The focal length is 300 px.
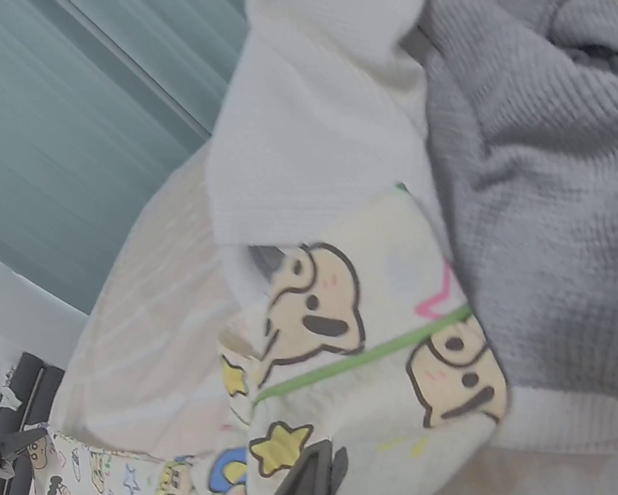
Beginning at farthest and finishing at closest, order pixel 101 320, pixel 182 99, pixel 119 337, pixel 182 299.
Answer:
pixel 182 99 > pixel 101 320 > pixel 119 337 > pixel 182 299

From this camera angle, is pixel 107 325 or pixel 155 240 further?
pixel 155 240

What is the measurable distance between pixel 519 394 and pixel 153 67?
136.7 centimetres

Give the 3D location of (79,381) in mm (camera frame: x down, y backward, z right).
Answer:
(226, -431, -419)

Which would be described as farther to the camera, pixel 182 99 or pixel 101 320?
pixel 182 99

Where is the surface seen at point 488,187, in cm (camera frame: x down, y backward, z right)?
(-2.1, -8.9, 5.8)

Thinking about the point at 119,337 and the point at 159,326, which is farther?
the point at 119,337

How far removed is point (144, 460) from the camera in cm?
15.6

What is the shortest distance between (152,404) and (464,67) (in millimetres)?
294

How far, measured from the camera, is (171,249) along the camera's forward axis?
17.73 inches

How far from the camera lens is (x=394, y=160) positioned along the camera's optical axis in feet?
0.30

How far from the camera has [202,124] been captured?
3.870ft

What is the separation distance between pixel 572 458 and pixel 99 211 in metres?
1.80

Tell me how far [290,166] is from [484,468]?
0.412ft

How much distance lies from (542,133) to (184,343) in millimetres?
271

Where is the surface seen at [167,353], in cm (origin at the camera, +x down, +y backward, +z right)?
(9.4, -25.2, -13.2)

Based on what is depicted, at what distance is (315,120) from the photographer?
4.32 inches

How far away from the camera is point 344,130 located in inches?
4.04

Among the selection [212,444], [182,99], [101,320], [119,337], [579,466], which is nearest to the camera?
[579,466]

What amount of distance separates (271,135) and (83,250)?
6.318 feet

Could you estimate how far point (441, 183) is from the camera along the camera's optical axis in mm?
95

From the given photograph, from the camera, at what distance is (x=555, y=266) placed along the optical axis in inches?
2.43

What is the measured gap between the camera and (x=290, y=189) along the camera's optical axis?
11.7cm
